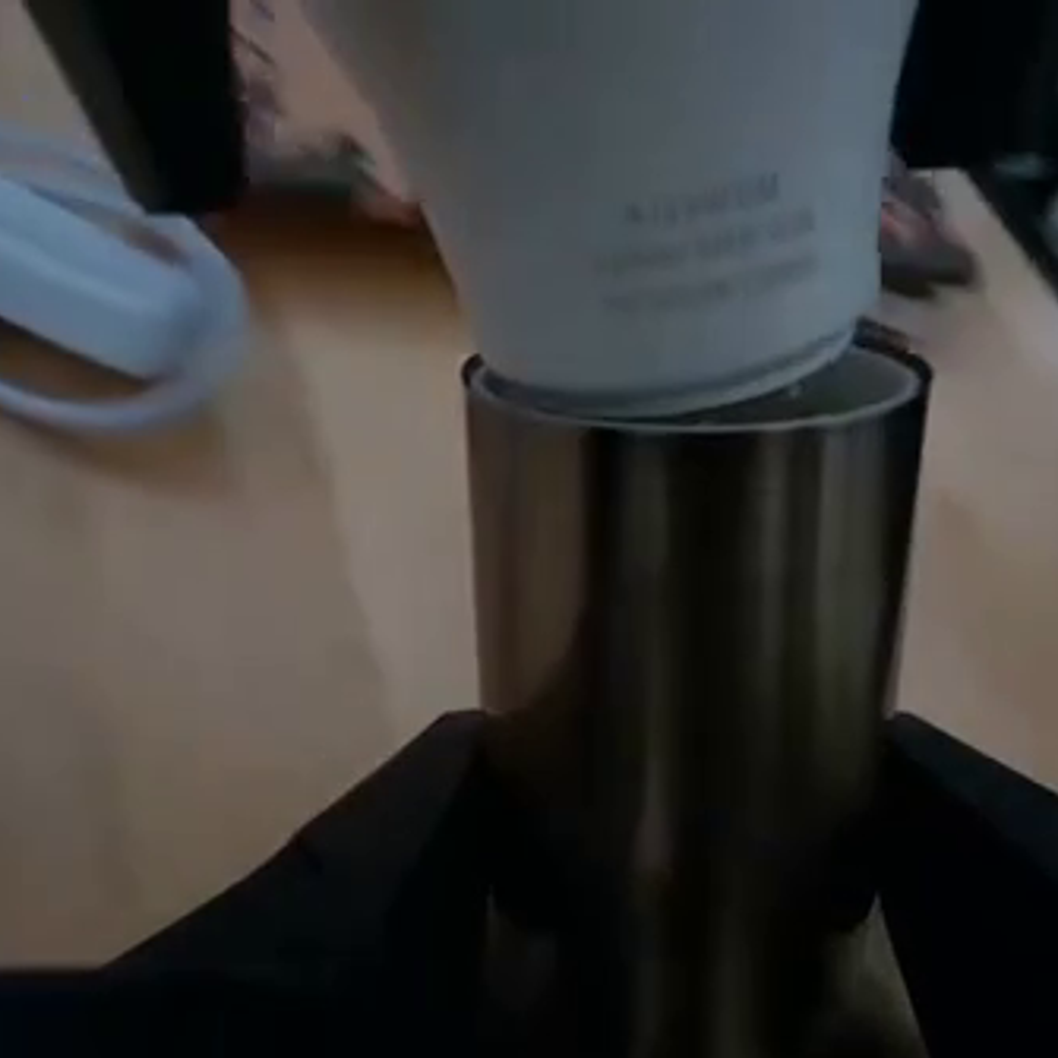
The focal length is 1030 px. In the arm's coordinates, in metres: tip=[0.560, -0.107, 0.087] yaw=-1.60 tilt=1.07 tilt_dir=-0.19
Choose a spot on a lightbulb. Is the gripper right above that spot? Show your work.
Lightbulb: at (658, 191)
Going straight down, the gripper lands at: (679, 756)
Offset right in the image ≈ -0.023 m
Offset up in the image ≈ 0.004 m
Image right, in the arm's axes = (cos(yaw), sin(yaw)) = (cos(-1.60), sin(-1.60)) = (-0.029, -1.000)
Image up, in the arm's axes = (-sin(yaw), cos(yaw)) = (1.000, -0.029)
Move = offset right · image right + offset up · image up = -0.023 · (-0.029, -1.000) + 0.004 · (1.000, -0.029) = (0.005, 0.023) m
Goal = tip + move = (0.560, -0.107) + (0.005, 0.023) = (0.565, -0.084) m
Distance to move = √(0.005² + 0.023²) = 0.024 m
Lined up (within 0.02 m)? 0.024 ≥ 0.02, so no
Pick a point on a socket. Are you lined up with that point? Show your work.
Socket: at (690, 664)
Going straight down, the gripper lands at: (679, 756)
Offset right in the image ≈ -0.012 m
Offset up in the image ≈ -0.012 m, after correcting for the viewing angle (in raw pixels, the point is above the landing spot)
Image right, in the arm's axes = (cos(yaw), sin(yaw)) = (cos(-1.60), sin(-1.60)) = (-0.029, -1.000)
Image up, in the arm's axes = (-sin(yaw), cos(yaw)) = (1.000, -0.029)
Move = offset right · image right + offset up · image up = -0.012 · (-0.029, -1.000) + (-0.012) · (1.000, -0.029) = (-0.012, 0.012) m
Goal = tip + move = (0.560, -0.107) + (-0.012, 0.012) = (0.548, -0.095) m
Distance to move = √((-0.012)² + 0.012²) = 0.017 m
Lined up (within 0.02 m)? 0.017 < 0.02, so yes
